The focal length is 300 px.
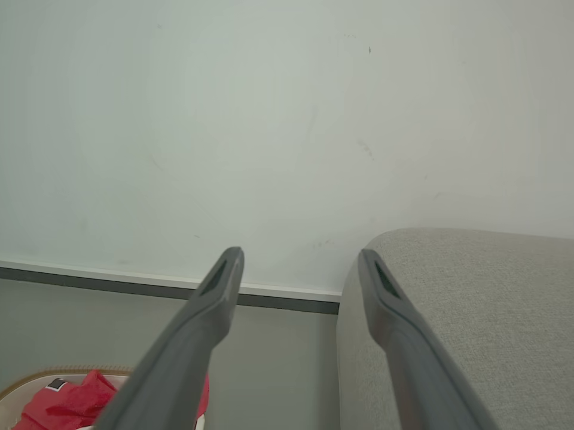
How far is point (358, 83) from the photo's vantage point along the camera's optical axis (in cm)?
52.0

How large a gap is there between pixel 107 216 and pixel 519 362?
2.602 feet

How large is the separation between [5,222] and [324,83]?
0.850 m

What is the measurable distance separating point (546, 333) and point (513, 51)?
46.0cm

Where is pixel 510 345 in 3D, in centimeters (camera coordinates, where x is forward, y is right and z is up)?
(24.2, 20.4, -11.9)

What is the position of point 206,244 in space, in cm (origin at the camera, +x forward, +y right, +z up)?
(70.4, -19.4, -7.1)

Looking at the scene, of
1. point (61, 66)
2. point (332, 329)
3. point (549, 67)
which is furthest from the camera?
point (332, 329)

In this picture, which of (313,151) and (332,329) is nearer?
(313,151)

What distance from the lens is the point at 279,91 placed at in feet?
1.777

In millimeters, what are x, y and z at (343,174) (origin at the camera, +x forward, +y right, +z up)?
(590, 112, 83)

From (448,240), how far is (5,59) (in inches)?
34.01

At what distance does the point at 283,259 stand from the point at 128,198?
374mm

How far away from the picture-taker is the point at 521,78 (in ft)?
1.570

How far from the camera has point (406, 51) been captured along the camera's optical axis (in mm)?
490

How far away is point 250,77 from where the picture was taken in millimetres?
539

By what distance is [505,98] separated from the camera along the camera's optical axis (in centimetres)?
49.5

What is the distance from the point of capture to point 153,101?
0.577 m

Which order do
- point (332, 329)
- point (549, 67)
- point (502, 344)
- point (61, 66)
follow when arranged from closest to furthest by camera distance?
point (502, 344)
point (549, 67)
point (61, 66)
point (332, 329)

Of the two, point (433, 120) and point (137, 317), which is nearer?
point (433, 120)

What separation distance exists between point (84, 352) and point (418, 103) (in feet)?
2.798

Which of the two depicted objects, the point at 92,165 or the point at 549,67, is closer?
the point at 549,67

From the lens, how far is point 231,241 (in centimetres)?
69.1

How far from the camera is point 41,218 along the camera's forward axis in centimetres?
72.7
